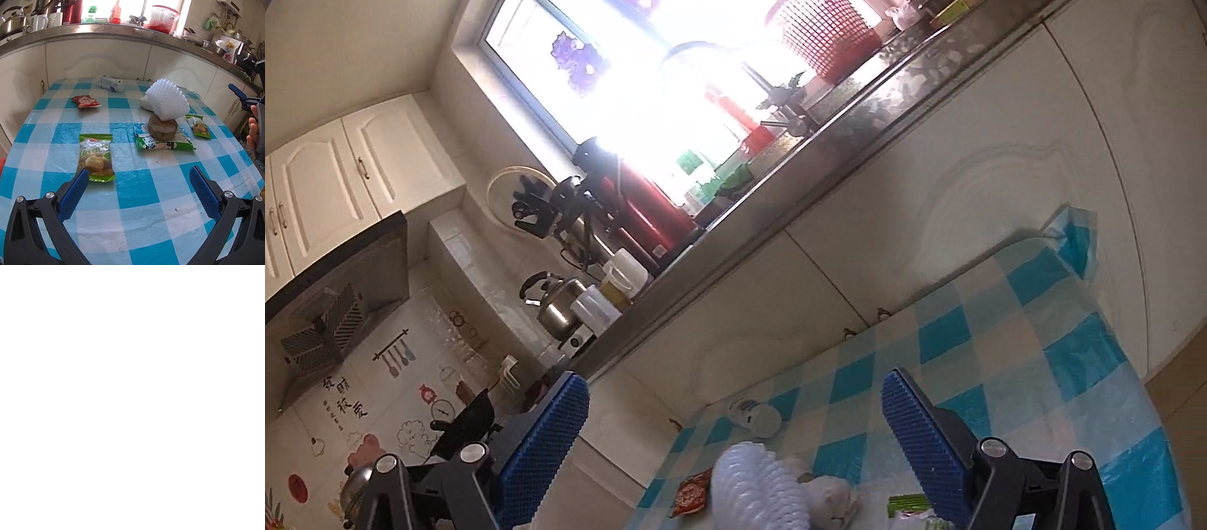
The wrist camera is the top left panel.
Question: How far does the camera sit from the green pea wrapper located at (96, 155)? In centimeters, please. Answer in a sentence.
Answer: Measured from the camera, the green pea wrapper located at (96, 155) is 16.9 cm away.

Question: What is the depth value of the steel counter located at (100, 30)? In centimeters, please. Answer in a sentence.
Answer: The steel counter located at (100, 30) sits 30.0 cm from the camera.

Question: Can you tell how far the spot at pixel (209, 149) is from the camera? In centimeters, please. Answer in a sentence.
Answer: The z-distance from the camera to the spot at pixel (209, 149) is 24.6 cm.

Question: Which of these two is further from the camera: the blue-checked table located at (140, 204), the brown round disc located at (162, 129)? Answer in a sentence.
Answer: Of the pair the blue-checked table located at (140, 204) and the brown round disc located at (162, 129), the one farther out is the brown round disc.

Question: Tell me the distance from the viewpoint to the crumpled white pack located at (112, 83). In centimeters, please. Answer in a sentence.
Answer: By my estimate, the crumpled white pack located at (112, 83) is 34.8 cm from the camera.

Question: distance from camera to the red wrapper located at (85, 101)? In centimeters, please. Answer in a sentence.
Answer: The estimated depth of the red wrapper located at (85, 101) from the camera is 27.3 cm.

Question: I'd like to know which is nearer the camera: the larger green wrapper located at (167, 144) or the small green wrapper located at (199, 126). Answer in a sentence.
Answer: Depth-wise, of the larger green wrapper located at (167, 144) and the small green wrapper located at (199, 126), the nearer is the larger green wrapper.

